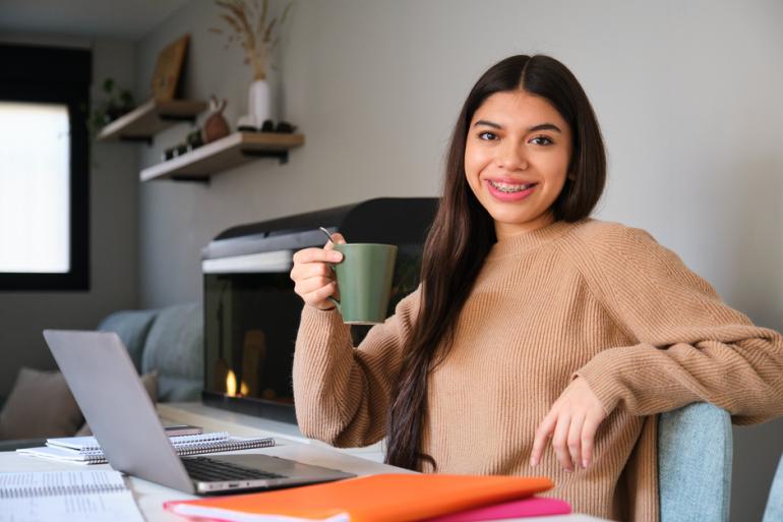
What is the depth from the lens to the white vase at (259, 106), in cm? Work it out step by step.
Edge pixels: (259, 79), (260, 127)
True size parallel to the image plane ≈ 17.0 cm
Apparent size = √((260 - 259)² + (127 - 79)²) = 48 px
Focal length ≈ 1040 px
Distance from the camera = focal length · true size / apparent size = 1040 · 17.0 / 48 = 368.3 cm
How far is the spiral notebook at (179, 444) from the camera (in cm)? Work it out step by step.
Edge pixels: (20, 454), (274, 439)
True size parallel to the image plane ≈ 31.6 cm
Apparent size = √((274 - 20)² + (454 - 439)²) = 254 px
Distance from the camera = focal length · true size / apparent size = 1040 · 31.6 / 254 = 129.4 cm
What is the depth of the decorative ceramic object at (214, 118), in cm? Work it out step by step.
Edge pixels: (212, 97), (217, 140)
True size parallel to the image plane ≈ 16.7 cm
Apparent size = √((217 - 212)² + (140 - 97)²) = 43 px
Distance from the camera = focal length · true size / apparent size = 1040 · 16.7 / 43 = 403.9 cm
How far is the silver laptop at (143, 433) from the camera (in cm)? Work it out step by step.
Edge pixels: (43, 331), (300, 485)
True size parallel to the image plane ≈ 29.6 cm
Apparent size = √((300 - 43)² + (485 - 331)²) = 300 px
Distance from the camera = focal length · true size / apparent size = 1040 · 29.6 / 300 = 102.6 cm
